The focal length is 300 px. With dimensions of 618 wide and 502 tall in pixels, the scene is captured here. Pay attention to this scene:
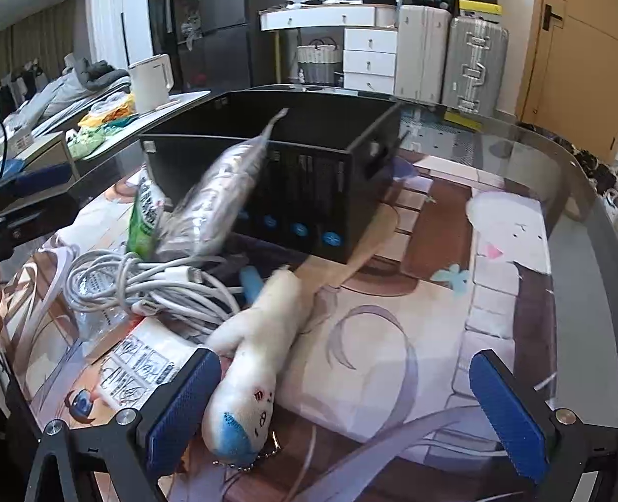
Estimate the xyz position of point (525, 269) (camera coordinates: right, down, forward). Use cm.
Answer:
(15.2, 1.1, 17.5)

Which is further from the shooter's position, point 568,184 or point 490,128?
point 490,128

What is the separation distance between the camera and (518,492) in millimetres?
76

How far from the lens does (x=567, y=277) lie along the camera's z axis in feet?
0.550

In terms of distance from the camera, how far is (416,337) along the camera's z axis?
14.6cm

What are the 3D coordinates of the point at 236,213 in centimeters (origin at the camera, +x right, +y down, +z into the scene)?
(-3.3, -1.7, 13.4)

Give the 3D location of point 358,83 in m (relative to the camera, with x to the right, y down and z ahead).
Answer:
(0.296, -1.129, 1.796)

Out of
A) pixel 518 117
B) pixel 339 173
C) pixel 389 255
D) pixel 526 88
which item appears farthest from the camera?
pixel 518 117

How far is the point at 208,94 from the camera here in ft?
3.510

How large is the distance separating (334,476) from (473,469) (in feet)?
0.201

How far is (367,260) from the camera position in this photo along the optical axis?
19.0 cm

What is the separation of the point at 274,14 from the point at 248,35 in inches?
10.14

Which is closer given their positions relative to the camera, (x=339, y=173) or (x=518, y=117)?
(x=339, y=173)

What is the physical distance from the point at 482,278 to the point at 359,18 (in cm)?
198.3

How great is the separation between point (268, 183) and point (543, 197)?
0.949 feet

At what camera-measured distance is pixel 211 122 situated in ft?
0.879

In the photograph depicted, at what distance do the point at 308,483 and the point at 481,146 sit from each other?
443 millimetres

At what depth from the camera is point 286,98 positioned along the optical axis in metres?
0.255

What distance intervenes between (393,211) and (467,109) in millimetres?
1769

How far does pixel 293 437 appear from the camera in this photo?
11.3 centimetres

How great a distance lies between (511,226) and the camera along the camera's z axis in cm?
21.1

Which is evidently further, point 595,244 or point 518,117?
point 518,117

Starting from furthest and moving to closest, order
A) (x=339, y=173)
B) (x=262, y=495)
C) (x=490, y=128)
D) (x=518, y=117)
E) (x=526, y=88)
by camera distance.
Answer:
(x=518, y=117) → (x=526, y=88) → (x=490, y=128) → (x=339, y=173) → (x=262, y=495)
